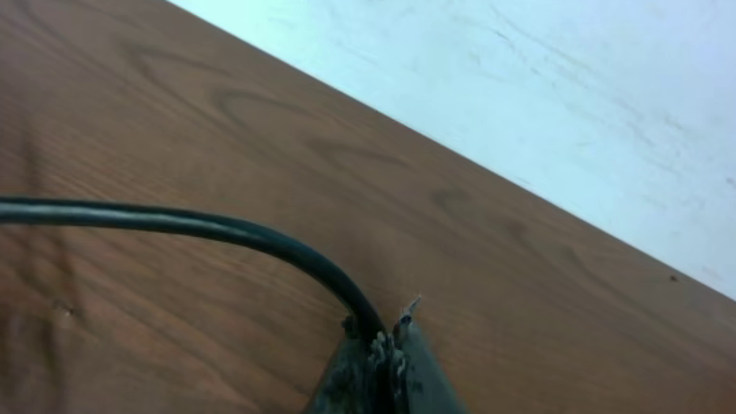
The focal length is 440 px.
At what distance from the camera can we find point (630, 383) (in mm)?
408

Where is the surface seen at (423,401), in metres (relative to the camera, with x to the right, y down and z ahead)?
(0.008, 0.027, 0.061)

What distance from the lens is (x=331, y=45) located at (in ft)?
1.561

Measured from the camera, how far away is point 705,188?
19.08 inches

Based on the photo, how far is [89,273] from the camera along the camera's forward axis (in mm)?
278

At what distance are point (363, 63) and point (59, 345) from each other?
0.371 metres

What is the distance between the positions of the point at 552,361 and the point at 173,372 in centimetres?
30.6

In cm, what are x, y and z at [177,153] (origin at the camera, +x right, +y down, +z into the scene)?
(-15.6, -4.4, 36.4)

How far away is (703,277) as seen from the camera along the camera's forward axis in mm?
566

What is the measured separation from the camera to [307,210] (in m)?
0.382

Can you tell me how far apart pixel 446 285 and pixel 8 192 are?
1.087ft

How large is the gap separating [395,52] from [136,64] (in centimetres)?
25.2

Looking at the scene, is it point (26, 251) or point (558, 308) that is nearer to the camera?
point (26, 251)

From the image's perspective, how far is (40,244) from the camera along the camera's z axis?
0.277 m

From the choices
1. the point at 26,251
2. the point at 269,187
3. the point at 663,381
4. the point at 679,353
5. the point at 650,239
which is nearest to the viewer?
the point at 26,251

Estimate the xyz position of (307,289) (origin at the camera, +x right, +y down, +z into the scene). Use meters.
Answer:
(-0.045, 0.062, 0.334)

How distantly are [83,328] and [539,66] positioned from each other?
43.9 cm

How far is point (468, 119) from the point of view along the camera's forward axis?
497mm

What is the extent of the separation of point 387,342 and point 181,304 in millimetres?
245

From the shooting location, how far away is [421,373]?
0.070m

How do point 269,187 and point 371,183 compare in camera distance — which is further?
point 371,183

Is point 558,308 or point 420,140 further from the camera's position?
point 420,140

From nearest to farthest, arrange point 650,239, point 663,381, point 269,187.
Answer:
point 269,187
point 663,381
point 650,239
